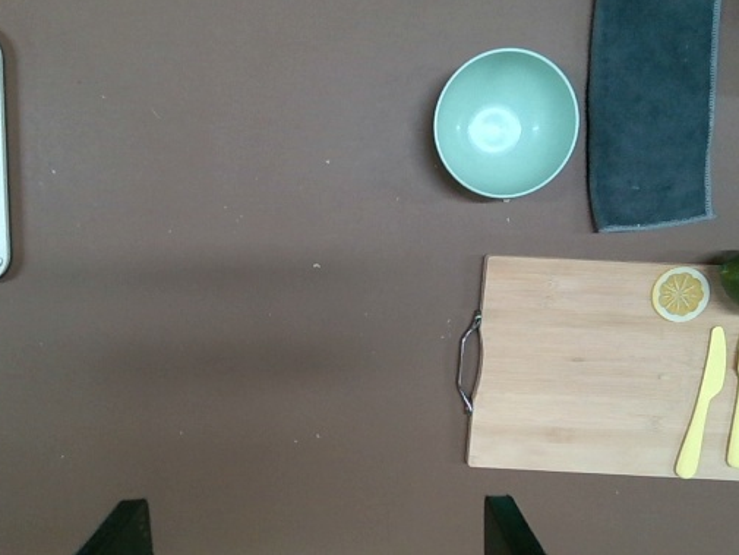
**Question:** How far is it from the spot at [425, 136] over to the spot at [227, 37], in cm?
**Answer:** about 22.0 cm

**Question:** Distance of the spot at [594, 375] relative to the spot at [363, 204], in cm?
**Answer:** about 30.9 cm

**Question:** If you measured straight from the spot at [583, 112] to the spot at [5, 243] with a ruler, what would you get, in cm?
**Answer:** about 61.6 cm

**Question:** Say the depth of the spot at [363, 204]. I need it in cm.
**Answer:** about 59.1 cm

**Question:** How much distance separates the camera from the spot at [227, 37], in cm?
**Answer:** about 56.5 cm

